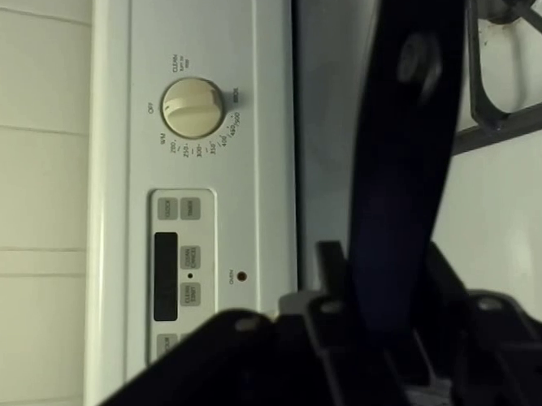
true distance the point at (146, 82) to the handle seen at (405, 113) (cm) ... 44.0
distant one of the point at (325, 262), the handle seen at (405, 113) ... point at (325, 262)
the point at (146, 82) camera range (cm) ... 52.7
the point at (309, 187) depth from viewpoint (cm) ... 60.7
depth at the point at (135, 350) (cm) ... 50.9
